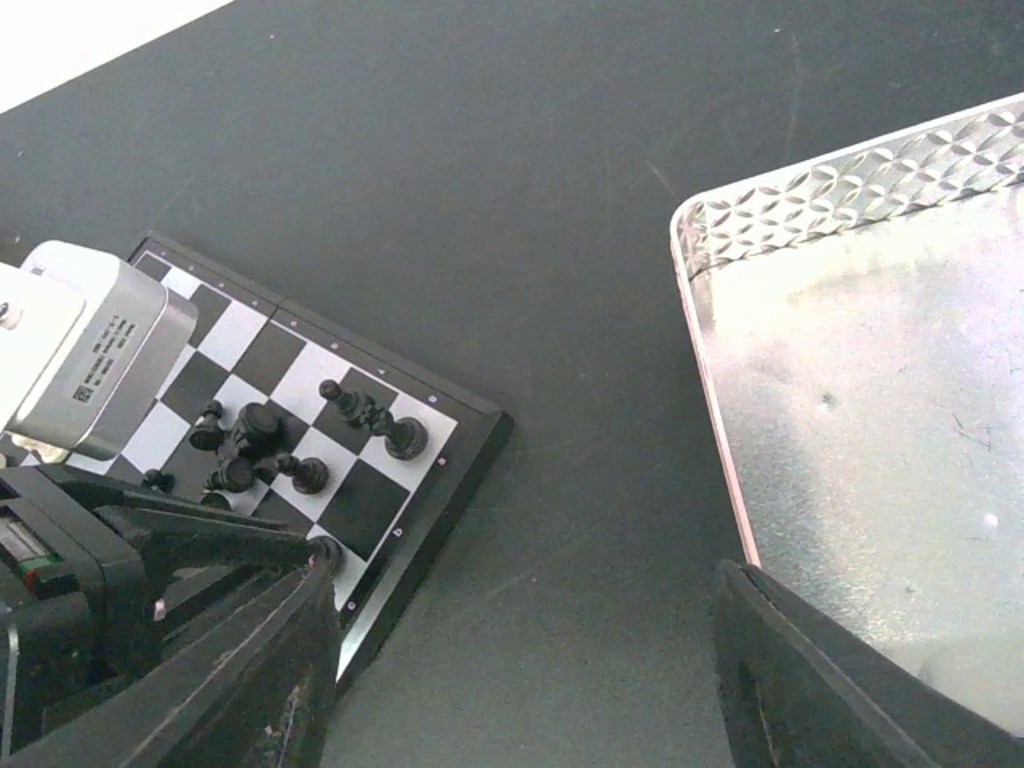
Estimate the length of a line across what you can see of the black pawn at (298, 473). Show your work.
True size ≈ 2.1 cm
Endpoints: (278, 470), (329, 479)
Size in the image = √((329 - 278)² + (479 - 470)²) = 52 px
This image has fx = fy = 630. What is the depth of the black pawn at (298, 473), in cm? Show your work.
Depth = focal length × true size / size in the image = 630 × 2.1 / 52 = 25.4 cm
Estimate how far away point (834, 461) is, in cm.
20.8
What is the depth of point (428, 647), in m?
0.23
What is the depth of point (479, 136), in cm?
33.7
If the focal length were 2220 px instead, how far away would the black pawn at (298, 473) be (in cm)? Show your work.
Depth = focal length × true size / size in the image = 2220 × 2.1 / 52 = 89.7 cm
